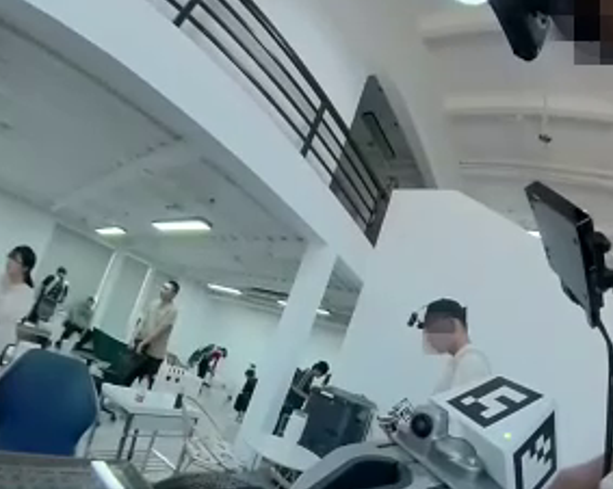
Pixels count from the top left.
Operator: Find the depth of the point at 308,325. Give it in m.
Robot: Approximately 3.05 m.
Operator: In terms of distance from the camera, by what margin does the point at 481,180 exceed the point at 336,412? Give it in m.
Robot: I'd say 3.90 m.
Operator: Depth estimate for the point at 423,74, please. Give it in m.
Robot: 4.67 m.
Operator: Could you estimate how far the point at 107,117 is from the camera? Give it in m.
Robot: I'd estimate 2.55 m.
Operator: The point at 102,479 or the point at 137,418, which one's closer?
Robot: I'd say the point at 102,479.
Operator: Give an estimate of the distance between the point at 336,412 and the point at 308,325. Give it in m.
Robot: They're about 0.87 m apart.
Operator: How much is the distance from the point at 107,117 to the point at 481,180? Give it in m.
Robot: approx 6.24 m
